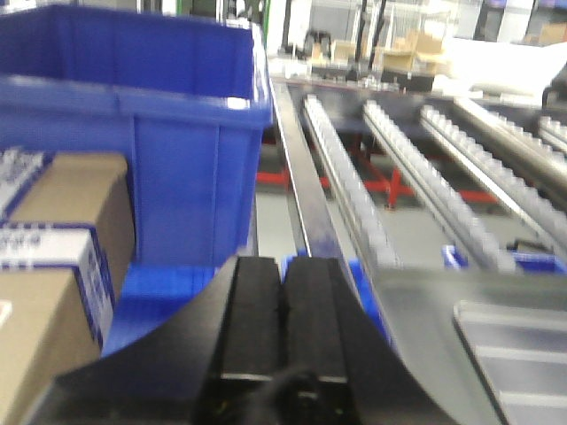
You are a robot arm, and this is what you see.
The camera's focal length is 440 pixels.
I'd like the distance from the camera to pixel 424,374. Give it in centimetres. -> 35.7 cm
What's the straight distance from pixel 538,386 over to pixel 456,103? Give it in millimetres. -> 938 mm
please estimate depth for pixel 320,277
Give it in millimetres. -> 109 mm
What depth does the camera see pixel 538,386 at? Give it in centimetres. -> 35.9 cm
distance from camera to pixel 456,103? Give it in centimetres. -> 116.6 cm
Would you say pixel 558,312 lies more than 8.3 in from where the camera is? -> yes
